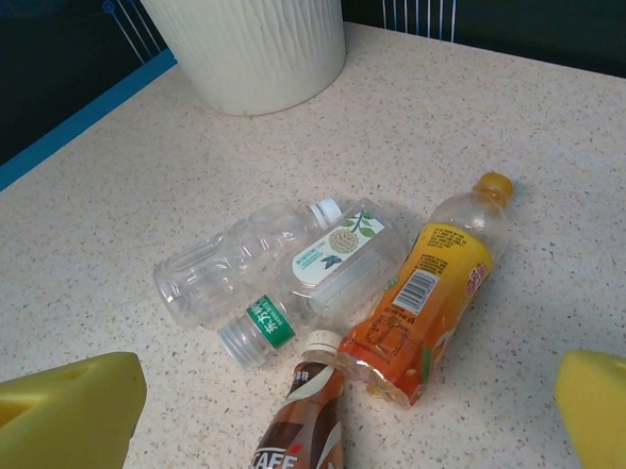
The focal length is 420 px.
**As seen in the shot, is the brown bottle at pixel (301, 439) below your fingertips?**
yes

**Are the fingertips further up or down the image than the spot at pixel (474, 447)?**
up

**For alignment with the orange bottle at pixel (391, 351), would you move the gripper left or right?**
right

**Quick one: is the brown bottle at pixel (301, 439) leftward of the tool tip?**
yes

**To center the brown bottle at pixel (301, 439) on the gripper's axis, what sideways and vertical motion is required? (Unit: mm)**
left 26 mm, down 156 mm

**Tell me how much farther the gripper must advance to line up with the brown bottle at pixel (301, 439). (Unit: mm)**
about 95 mm

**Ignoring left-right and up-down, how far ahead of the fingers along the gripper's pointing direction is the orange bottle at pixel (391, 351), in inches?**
about 5.0 in

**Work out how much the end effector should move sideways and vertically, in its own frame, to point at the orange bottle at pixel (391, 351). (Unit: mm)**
right 28 mm, down 116 mm

